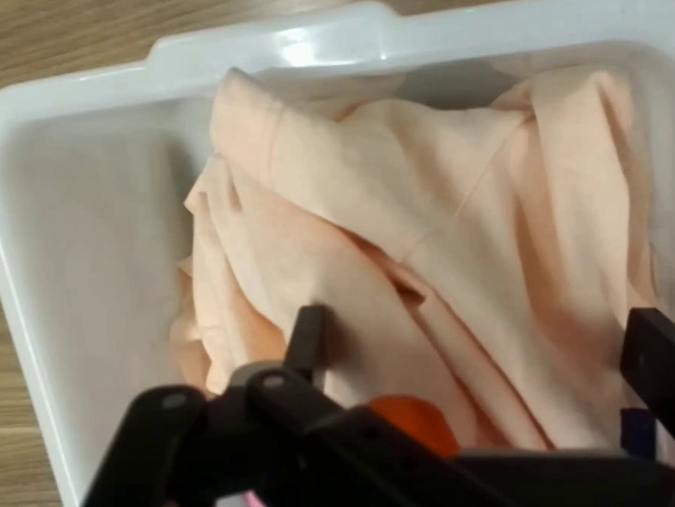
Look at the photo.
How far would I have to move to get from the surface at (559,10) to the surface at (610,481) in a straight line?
0.115 m
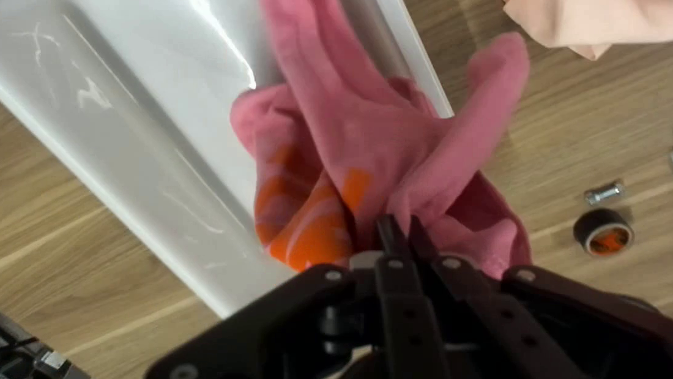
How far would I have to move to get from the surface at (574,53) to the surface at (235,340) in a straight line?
0.398 m
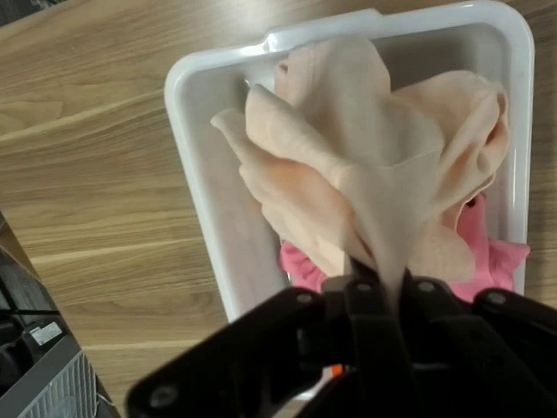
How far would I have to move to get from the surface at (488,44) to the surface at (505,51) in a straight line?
0.022 m
